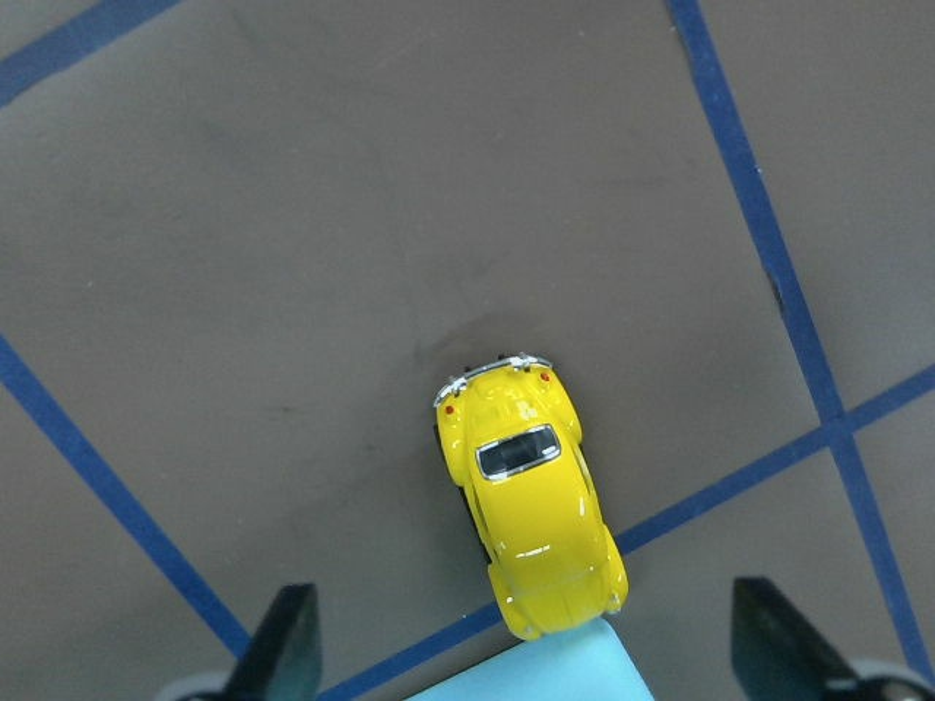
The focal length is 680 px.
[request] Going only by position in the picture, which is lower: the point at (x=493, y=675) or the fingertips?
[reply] The point at (x=493, y=675).
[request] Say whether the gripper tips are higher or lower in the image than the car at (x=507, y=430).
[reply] Lower.
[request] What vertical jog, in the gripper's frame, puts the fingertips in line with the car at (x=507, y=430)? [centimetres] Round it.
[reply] Up by 3 centimetres.
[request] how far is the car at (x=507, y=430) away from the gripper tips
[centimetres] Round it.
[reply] 6 centimetres.
